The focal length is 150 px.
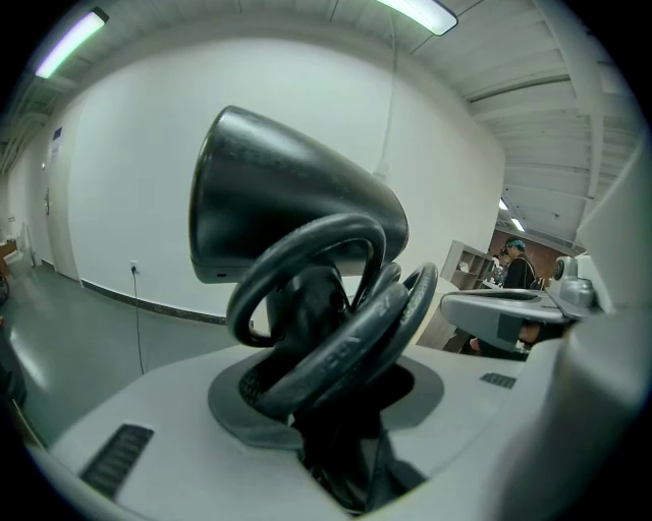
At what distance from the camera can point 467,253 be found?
1272 millimetres

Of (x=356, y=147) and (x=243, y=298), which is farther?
(x=356, y=147)

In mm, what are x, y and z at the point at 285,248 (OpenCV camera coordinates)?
(-16, -5, 60)

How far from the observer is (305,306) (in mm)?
76

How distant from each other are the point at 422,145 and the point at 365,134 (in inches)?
19.77

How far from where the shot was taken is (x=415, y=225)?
1120mm

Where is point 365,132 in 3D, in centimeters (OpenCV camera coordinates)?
(25.5, -83.8, 81.6)

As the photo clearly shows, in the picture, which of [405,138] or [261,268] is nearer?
[261,268]

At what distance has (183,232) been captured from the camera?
0.786 metres

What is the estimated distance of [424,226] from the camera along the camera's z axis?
1.143m

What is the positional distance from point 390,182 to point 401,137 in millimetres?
364

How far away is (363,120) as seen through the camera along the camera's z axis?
78.2cm

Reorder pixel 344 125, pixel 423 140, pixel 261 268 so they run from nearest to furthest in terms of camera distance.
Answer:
1. pixel 261 268
2. pixel 344 125
3. pixel 423 140

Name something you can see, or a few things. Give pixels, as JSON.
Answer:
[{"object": "hair dryer", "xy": [285, 214]}]

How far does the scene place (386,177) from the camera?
948 mm

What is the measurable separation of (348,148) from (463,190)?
1.218 m

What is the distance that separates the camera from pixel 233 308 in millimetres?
62

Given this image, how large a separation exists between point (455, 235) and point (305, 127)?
5.282ft
